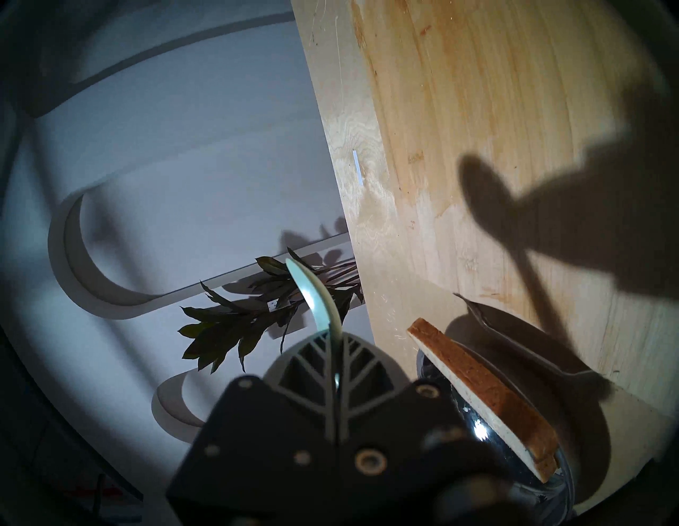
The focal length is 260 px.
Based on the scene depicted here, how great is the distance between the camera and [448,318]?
0.251 metres

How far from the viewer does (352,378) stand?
0.276 ft

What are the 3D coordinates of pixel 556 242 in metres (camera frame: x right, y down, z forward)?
(0.101, -0.010, 0.106)

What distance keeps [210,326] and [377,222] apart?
4.212 ft

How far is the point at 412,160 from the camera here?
0.618ft

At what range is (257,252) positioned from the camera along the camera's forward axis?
67.55 inches

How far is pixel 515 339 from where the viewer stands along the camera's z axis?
6.45 inches

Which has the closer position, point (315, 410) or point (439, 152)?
point (315, 410)

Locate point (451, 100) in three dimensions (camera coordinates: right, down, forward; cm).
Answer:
(6.4, -9.1, 13.2)

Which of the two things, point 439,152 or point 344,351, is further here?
point 439,152

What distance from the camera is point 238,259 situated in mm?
1694

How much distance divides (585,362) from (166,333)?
1866 mm

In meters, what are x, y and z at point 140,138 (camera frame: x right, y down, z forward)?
(-0.999, -0.638, 1.151)

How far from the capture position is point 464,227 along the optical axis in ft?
0.534

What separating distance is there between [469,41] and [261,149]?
1613mm

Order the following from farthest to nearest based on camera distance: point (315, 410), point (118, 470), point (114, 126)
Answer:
point (118, 470)
point (114, 126)
point (315, 410)

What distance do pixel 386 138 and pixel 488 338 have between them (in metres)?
0.183

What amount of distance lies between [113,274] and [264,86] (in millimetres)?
1469

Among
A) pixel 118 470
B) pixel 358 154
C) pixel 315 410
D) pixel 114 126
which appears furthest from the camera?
pixel 118 470

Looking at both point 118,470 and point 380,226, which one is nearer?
point 380,226

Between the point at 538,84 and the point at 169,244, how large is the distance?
1833 millimetres

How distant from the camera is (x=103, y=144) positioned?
1.095m

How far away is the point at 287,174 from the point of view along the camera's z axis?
1610 millimetres
